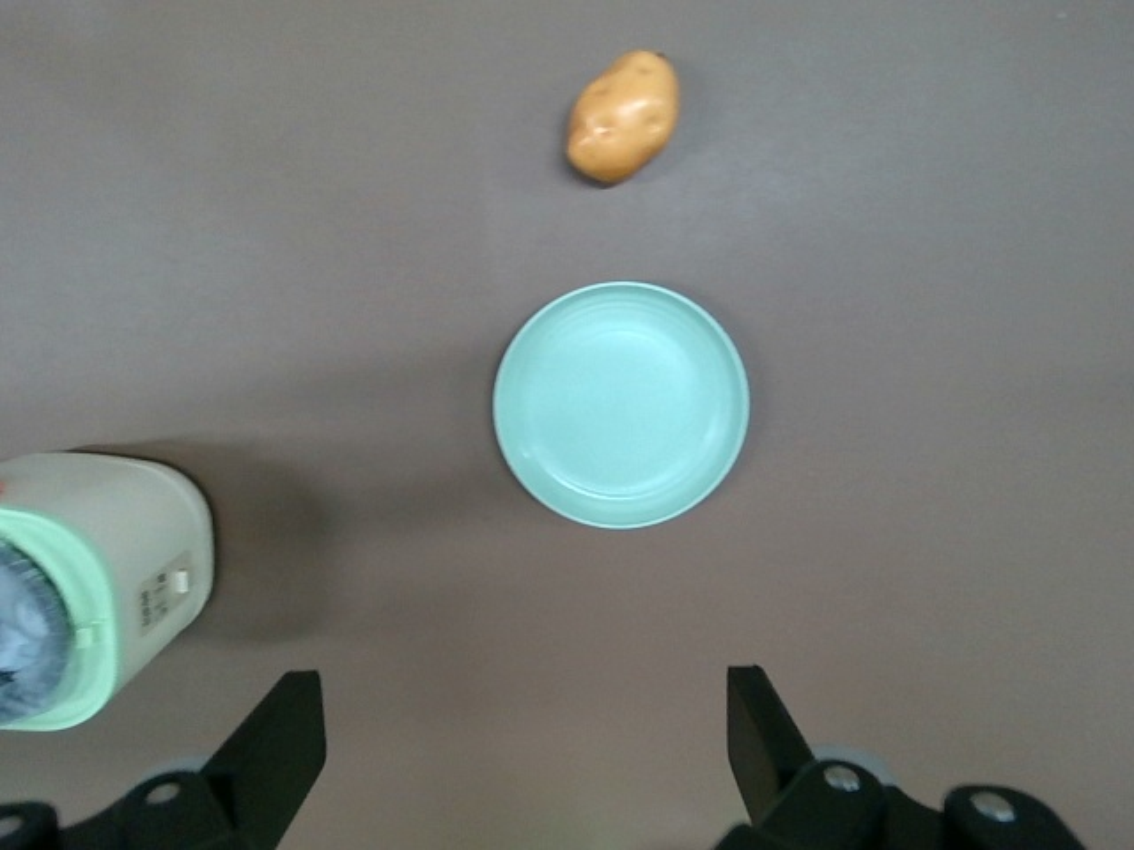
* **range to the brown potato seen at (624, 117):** 465 millimeters
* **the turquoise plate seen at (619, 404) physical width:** 201 millimeters
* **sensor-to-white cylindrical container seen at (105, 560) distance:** 454 millimeters
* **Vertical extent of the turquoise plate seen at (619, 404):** 19 millimeters
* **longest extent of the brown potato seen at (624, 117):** 91 millimeters
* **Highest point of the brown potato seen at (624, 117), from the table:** 54 millimeters
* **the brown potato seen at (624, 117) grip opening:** 65 millimeters
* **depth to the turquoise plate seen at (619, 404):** 553 millimeters
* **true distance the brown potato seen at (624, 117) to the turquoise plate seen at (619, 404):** 213 millimeters
